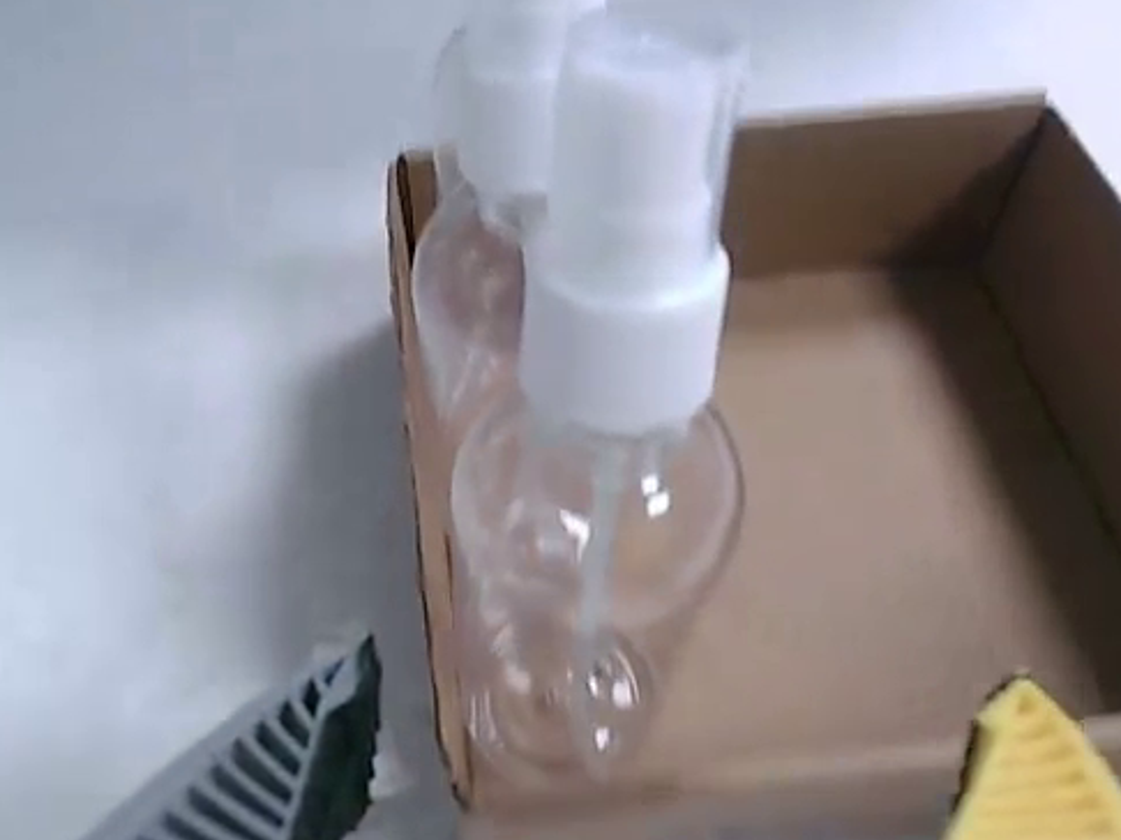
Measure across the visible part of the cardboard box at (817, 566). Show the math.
True size ≈ 15.7 cm
Endpoints: (774, 122), (844, 833)
Size in pixels = sqrt((844 - 774)^2 + (833 - 122)^2) = 714 px
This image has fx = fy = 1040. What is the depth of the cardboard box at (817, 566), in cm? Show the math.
Depth = focal length * true size / size in pixels = 1040 * 15.7 / 714 = 22.9 cm
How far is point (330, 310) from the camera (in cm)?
27.5
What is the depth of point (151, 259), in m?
0.286
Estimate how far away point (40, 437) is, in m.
0.255
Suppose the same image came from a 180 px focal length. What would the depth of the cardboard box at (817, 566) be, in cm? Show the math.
Depth = focal length * true size / size in pixels = 180 * 15.7 / 714 = 4.0 cm
